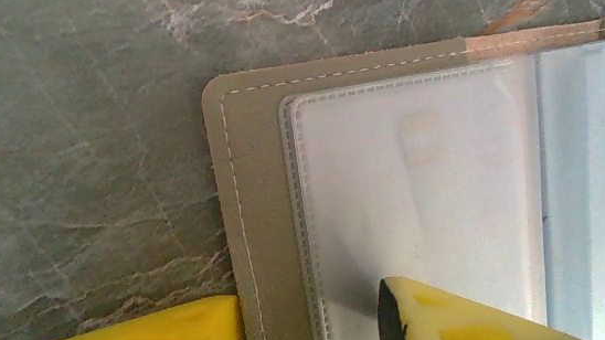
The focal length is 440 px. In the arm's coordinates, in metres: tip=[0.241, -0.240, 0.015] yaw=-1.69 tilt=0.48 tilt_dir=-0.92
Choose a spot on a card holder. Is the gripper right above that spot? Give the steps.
Card holder: at (250, 205)
Spot straight below the gripper: (301, 293)
Error right in the picture ≈ -0.012 m
Error up in the picture ≈ 0.021 m
Picture right, in the arm's axes = (cos(yaw), sin(yaw)) = (cos(-1.69), sin(-1.69)) = (-0.119, -0.993)
Picture up, in the arm's axes = (-sin(yaw), cos(yaw)) = (0.993, -0.119)
Move = error right * picture right + error up * picture up = -0.012 * (-0.119, -0.993) + 0.021 * (0.993, -0.119) = (0.022, 0.009) m
Target = tip + move = (0.241, -0.240) + (0.022, 0.009) = (0.263, -0.231) m
Length of the move = sqrt(0.022^2 + 0.009^2) = 0.024 m
Lined up (within 0.02 m)? 0.024 >= 0.02, so no
